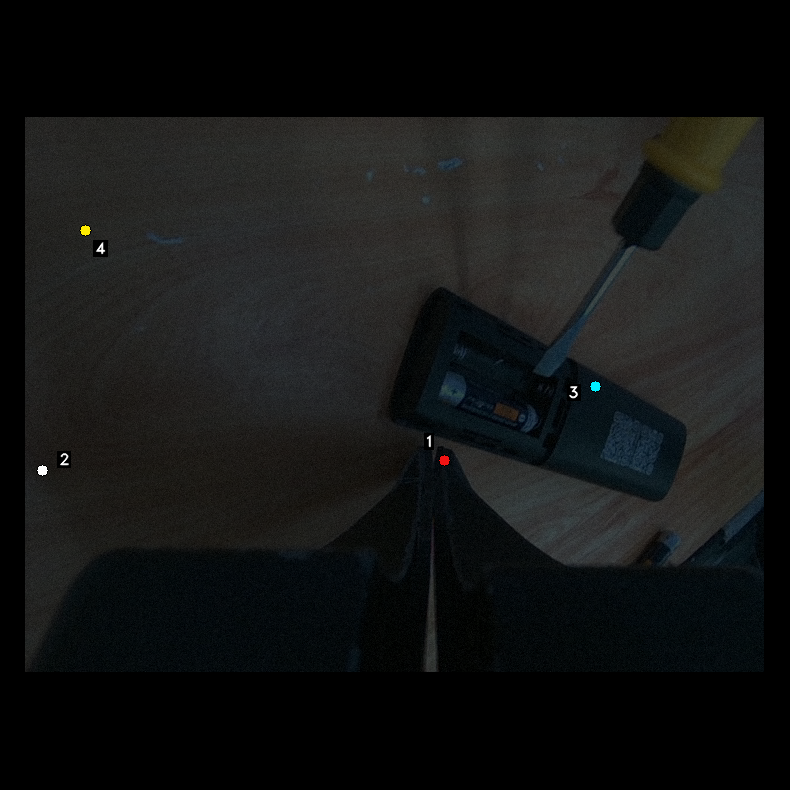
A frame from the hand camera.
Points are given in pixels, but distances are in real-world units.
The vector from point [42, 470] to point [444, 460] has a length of 3.4 inches.
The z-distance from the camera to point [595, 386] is 6.8 inches.
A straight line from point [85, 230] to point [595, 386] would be 6.0 inches long.
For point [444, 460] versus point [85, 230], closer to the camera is point [85, 230].
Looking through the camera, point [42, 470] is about 4.0 inches away.
